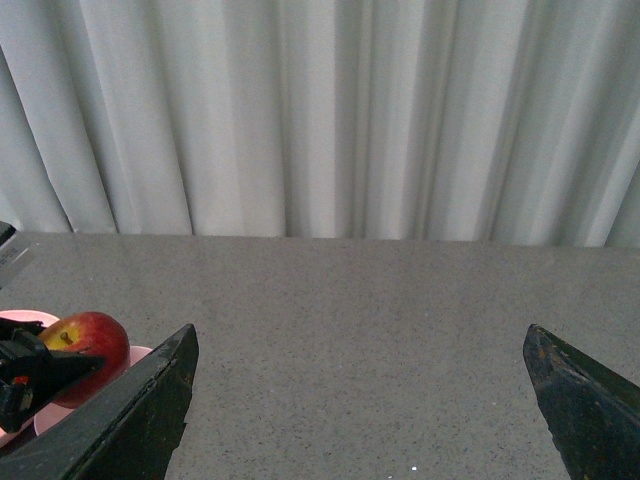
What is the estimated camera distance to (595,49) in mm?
563

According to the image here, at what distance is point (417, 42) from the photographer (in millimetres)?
574

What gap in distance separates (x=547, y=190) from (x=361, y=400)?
50.4cm

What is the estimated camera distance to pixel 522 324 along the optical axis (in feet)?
1.756

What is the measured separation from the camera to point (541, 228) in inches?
28.46

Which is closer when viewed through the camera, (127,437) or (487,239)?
(127,437)

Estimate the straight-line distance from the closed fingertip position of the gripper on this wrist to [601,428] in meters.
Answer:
0.054

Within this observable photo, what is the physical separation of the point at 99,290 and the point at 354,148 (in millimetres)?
467

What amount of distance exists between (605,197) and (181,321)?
714 millimetres

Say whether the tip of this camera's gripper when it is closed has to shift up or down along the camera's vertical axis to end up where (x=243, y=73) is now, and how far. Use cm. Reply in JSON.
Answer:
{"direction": "up", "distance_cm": 27.6}

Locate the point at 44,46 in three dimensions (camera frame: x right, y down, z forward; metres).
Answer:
(-0.399, -0.287, 0.570)

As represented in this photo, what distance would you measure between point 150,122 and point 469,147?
1.700 feet

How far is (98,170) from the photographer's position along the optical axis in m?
0.698

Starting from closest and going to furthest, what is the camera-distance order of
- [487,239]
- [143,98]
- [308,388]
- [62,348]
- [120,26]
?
[62,348] < [308,388] < [120,26] < [143,98] < [487,239]

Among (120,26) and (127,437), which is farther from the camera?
(120,26)

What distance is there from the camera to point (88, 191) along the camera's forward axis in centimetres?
69.2

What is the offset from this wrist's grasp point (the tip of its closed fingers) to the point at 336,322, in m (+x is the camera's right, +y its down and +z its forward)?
(0.014, 0.082, 0.436)

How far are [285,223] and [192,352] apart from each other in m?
0.652

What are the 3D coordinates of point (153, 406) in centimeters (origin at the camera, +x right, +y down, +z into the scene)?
(-3.3, 3.2, 7.8)

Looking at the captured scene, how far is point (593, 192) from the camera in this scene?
0.691 meters

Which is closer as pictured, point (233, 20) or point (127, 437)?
point (127, 437)

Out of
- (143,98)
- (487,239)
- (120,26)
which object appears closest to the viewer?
(120,26)

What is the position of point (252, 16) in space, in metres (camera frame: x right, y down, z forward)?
(-0.095, -0.319, 0.552)

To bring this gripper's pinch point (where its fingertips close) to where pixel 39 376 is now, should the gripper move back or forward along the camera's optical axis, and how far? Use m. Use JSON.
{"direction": "forward", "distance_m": 0.183}

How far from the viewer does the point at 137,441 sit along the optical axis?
2.88 inches

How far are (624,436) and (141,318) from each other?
0.566m

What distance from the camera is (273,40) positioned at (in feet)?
1.914
